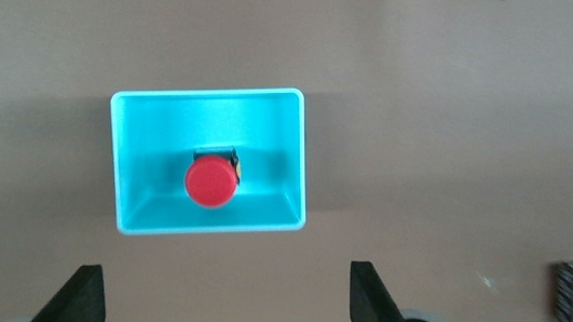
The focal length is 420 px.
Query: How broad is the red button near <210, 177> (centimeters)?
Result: 3.7cm
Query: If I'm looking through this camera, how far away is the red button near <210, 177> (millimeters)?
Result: 304mm
